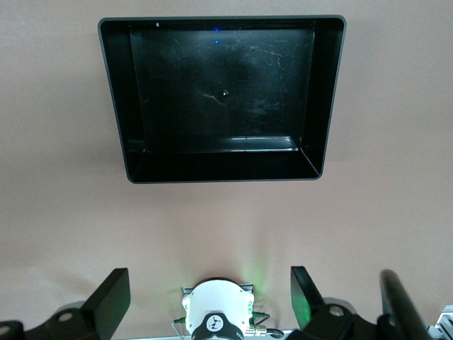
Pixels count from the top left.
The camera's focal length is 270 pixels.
Q: How far are the pincers' tips from the box at column 222, row 98 in inches?
A: 15
